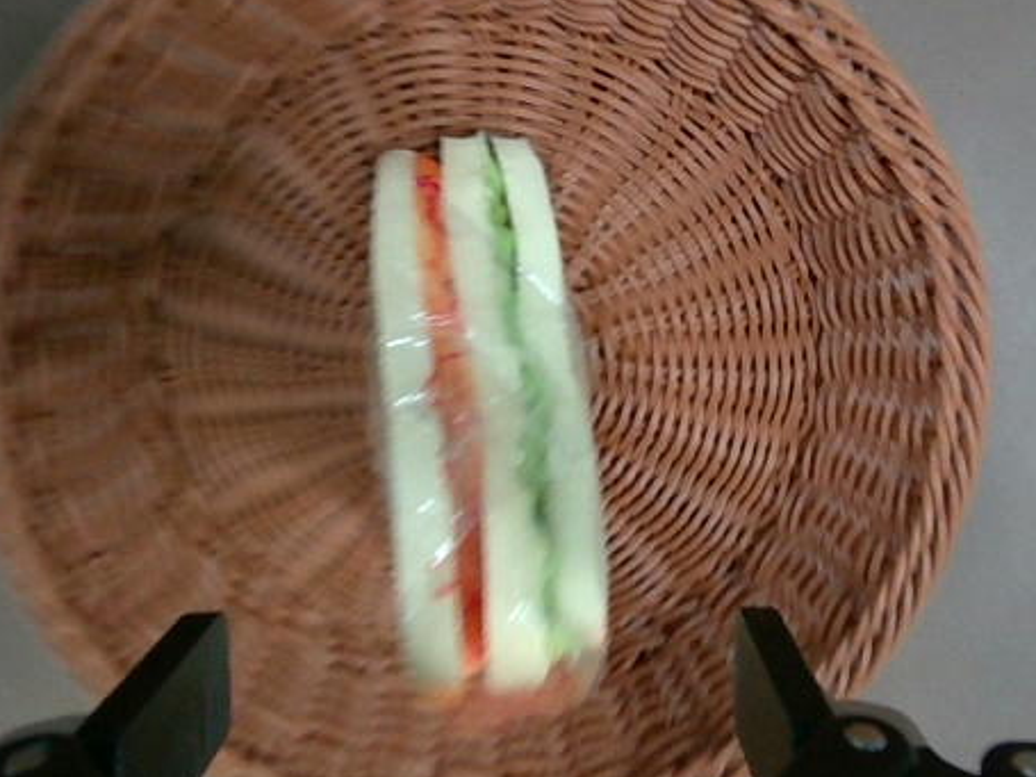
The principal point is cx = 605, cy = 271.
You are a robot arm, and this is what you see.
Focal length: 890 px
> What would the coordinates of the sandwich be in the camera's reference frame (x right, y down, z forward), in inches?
[-1.1, 1.5, 8.8]
